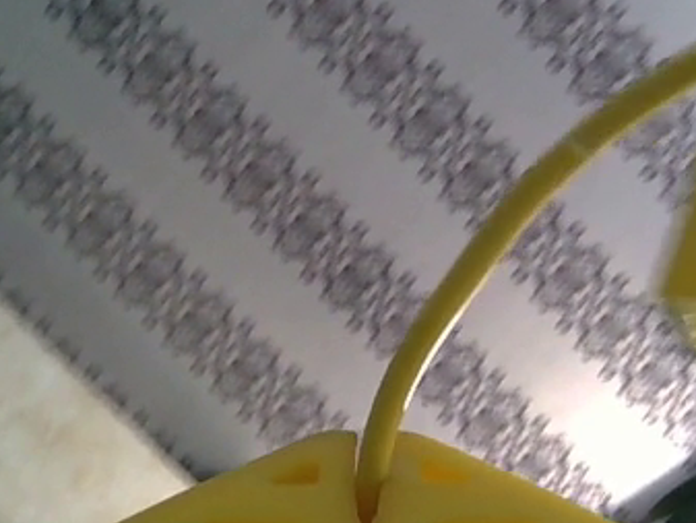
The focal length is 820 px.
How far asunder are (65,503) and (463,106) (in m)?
0.409

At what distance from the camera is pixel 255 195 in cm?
67.6

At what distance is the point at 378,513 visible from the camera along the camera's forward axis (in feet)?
0.246

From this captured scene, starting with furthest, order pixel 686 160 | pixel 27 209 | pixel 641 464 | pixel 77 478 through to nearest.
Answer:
1. pixel 641 464
2. pixel 27 209
3. pixel 686 160
4. pixel 77 478

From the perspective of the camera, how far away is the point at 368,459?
83 millimetres

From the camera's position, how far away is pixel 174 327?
28.36 inches

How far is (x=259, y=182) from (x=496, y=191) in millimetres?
195

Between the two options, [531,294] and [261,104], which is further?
[531,294]

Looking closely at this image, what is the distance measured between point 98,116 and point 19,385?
218 mm

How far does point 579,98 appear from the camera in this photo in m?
0.632

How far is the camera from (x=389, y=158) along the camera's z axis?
658 millimetres

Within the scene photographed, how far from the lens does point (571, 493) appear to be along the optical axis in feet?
2.497

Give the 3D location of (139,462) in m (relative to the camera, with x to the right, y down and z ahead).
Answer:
(-0.164, 0.156, 0.657)

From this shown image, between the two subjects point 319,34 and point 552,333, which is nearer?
point 319,34

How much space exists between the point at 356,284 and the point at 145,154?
0.207 meters

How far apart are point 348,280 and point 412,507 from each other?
0.621 metres

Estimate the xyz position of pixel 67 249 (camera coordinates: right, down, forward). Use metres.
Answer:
(-0.240, -0.012, 0.701)

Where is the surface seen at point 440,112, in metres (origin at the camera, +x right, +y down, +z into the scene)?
(0.075, -0.119, 0.643)

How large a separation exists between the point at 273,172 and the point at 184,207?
3.23 inches

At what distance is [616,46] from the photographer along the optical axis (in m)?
0.615

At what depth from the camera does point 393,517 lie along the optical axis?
74mm

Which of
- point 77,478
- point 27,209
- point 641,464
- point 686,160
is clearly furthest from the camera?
point 641,464

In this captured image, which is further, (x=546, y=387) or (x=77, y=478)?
(x=546, y=387)
